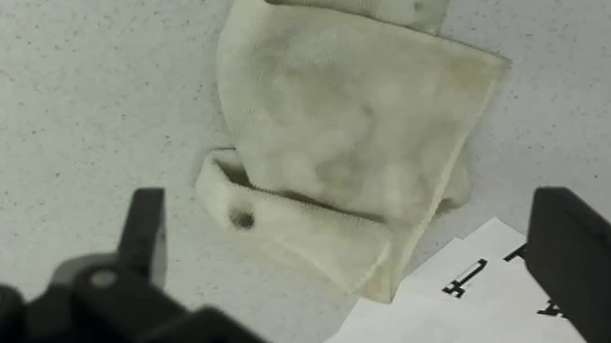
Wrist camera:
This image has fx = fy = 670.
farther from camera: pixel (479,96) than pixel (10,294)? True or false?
true
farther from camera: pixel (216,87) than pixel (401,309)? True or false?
false
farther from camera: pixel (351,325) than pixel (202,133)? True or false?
true
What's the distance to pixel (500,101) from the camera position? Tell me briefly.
Maybe 16.3 inches.
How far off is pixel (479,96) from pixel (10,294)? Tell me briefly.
Around 12.9 inches.
